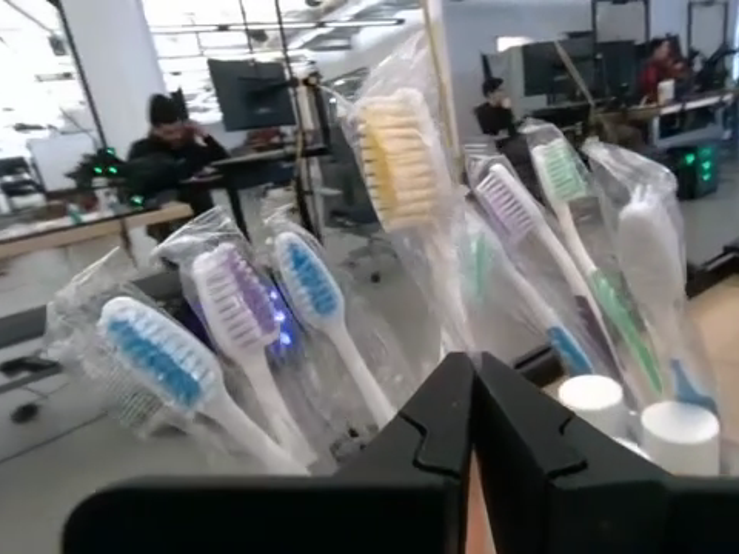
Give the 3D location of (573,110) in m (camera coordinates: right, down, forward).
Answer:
(1.703, -1.395, 4.007)

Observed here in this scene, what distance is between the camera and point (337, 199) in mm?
3479

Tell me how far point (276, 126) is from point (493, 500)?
2.886 meters

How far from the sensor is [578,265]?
0.210 metres

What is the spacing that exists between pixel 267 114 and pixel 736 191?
378.4cm

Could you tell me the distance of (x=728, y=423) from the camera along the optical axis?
0.274 metres

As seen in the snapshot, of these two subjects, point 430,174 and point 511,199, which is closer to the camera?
point 430,174

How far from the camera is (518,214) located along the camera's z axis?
0.673 ft

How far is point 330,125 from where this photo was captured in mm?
2980

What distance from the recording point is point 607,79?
4.073m

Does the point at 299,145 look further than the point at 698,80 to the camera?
No

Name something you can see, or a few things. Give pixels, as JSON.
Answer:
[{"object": "brush heads", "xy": [384, 154]}]

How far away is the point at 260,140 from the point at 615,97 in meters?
3.063

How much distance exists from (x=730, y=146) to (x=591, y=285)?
217.94 inches

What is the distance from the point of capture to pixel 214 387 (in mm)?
146

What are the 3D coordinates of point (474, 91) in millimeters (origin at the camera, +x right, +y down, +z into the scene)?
(1130, -1975, 5228)

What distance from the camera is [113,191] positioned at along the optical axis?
2440 millimetres

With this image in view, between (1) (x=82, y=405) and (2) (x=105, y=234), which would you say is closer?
(2) (x=105, y=234)
